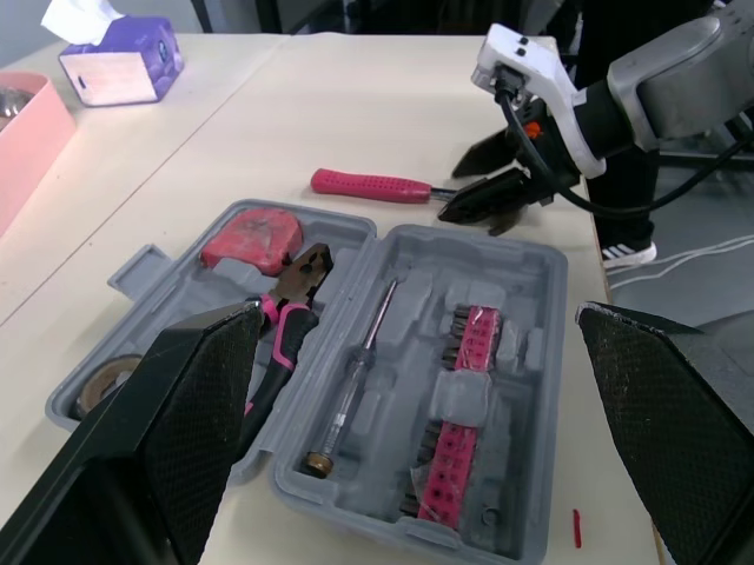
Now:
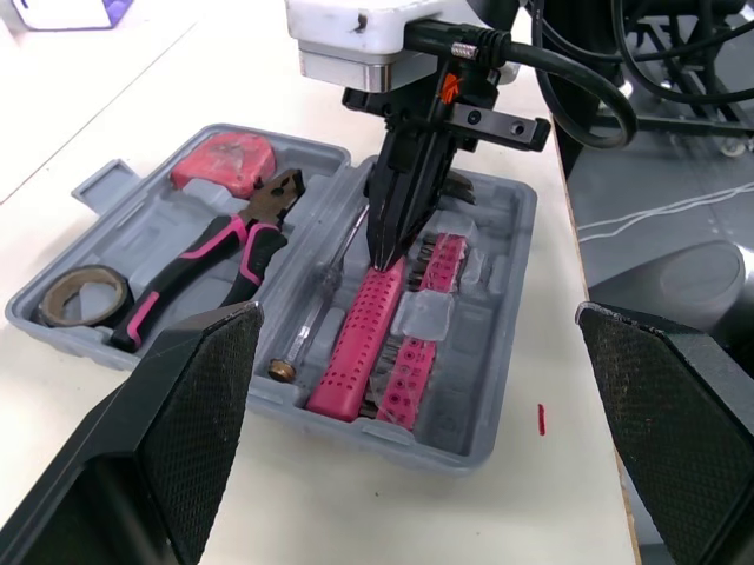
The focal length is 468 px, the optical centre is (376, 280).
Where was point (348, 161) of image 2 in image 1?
[373, 233]
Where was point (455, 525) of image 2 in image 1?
out of view
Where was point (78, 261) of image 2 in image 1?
[114, 351]
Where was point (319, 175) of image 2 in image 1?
[347, 249]
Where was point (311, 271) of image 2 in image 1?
[344, 352]
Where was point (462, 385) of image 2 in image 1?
[506, 474]
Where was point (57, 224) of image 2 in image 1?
[93, 309]
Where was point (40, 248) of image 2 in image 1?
[77, 336]
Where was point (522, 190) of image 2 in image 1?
[552, 255]
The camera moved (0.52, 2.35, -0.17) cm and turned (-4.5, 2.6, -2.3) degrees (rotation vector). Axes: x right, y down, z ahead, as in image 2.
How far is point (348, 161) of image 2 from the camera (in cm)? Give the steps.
Match in image 1: (373, 233)
Lens distortion: small
Without the rotation = (373, 233) rotated by (4.5, -2.6, 2.3) degrees = (354, 195)
Disparity in y = 195 - 161 = 34 px
Pixels from centre = 195 - 280 = -85 px
Depth = (focal length * move down - pixels from centre * move ahead) / disparity = (468 * 2.35 - (-85) * (-0.17)) / 34 = (1099.8 - 14.45) / 34 = 1085.35 / 34 = 31.9 cm
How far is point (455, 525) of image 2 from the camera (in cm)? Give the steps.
Match in image 1: out of view, so can't triangulate
Depth by eye ~ 18.4 cm
